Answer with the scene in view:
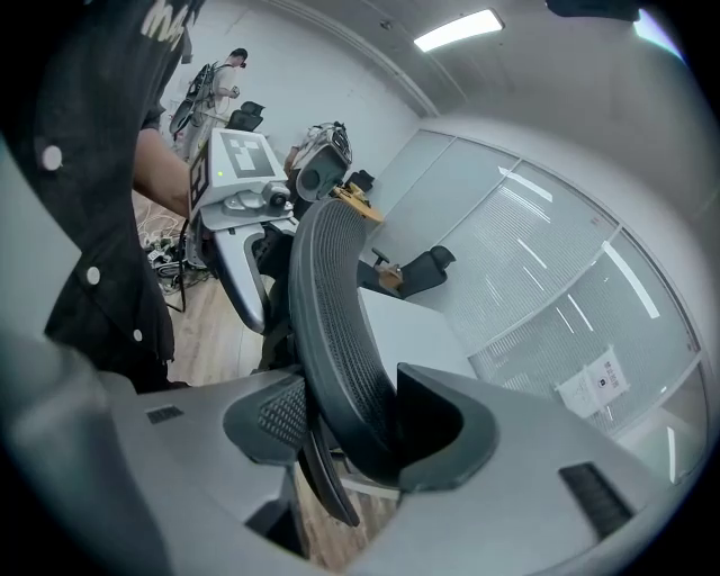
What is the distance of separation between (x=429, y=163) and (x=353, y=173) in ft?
5.631

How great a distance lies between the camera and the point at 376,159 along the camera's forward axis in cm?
307.6

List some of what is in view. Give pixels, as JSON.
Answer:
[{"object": "mesh backrest", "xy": [339, 327]}]

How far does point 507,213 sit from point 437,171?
4.186 ft

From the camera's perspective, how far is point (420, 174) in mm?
2297

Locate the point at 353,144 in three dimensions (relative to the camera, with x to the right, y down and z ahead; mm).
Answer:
(-146, -2824, 2818)

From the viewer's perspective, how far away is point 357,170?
3230 mm

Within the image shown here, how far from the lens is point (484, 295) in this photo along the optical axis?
1308 millimetres

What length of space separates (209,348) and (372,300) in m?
1.117

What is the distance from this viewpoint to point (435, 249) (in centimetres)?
167.1

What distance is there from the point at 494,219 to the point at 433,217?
0.748m

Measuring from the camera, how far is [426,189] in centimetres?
213.0

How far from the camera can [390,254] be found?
241.4 cm

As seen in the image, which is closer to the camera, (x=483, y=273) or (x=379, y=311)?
(x=379, y=311)

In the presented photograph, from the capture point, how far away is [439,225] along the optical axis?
6.090 ft

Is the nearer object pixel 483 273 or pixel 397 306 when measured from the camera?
pixel 397 306

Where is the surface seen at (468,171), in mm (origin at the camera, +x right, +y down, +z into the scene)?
(1292, -1390, 1631)

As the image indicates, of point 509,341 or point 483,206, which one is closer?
point 509,341
